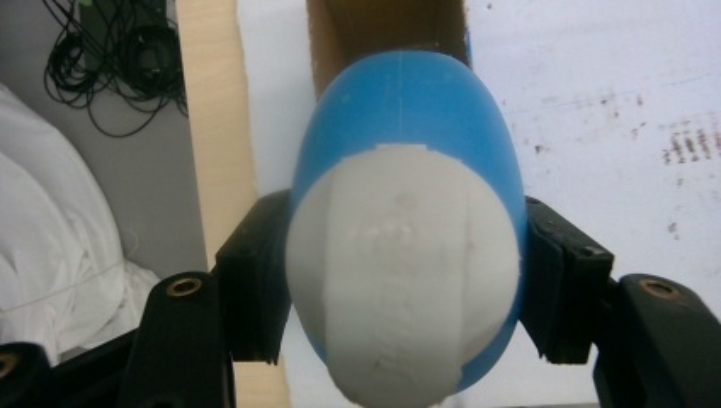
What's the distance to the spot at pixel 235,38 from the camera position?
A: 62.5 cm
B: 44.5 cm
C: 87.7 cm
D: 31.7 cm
B: 44.5 cm
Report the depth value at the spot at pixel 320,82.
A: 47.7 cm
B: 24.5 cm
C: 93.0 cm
B: 24.5 cm
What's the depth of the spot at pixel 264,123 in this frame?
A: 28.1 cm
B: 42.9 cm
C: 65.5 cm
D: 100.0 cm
B: 42.9 cm
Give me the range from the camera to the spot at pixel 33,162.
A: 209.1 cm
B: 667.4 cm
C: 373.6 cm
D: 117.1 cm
D: 117.1 cm
